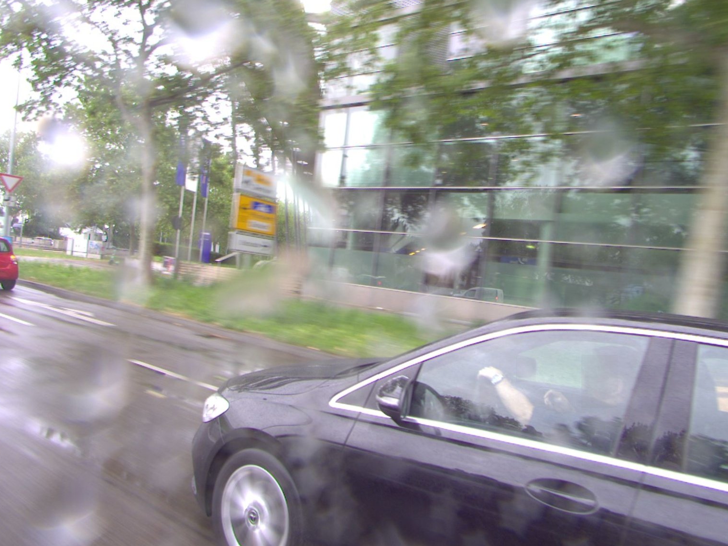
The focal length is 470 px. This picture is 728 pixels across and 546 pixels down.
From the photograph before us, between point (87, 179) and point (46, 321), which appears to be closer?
point (46, 321)

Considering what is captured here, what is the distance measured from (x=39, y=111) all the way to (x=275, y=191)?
1091cm

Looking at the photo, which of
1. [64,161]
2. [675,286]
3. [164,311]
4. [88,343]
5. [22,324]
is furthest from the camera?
[64,161]

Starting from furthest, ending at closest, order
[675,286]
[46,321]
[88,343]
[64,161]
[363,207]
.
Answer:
[64,161], [363,207], [675,286], [46,321], [88,343]

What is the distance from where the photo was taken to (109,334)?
8.86m

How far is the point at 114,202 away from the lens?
141ft

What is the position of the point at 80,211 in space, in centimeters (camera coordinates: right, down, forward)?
(-2551, -532, 4448)

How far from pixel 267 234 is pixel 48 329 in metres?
6.07

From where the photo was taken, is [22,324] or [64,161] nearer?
[22,324]

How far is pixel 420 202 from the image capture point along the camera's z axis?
31745mm

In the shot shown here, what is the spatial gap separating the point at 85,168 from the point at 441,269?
3190 centimetres

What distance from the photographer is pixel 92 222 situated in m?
49.0

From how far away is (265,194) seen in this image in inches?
532

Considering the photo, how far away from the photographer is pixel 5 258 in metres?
13.4

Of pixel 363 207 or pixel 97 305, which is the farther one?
pixel 363 207

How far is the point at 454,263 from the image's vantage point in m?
38.5

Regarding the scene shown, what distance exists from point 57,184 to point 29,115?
94.4ft

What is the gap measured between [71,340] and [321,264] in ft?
22.9

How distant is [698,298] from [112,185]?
4462 cm

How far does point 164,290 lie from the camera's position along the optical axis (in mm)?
15862

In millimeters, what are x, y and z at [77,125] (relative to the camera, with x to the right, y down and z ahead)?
(-26265, -13009, 45639)

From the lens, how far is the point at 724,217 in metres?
6.91

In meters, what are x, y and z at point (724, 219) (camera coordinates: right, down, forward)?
(5.53, -0.79, 6.92)
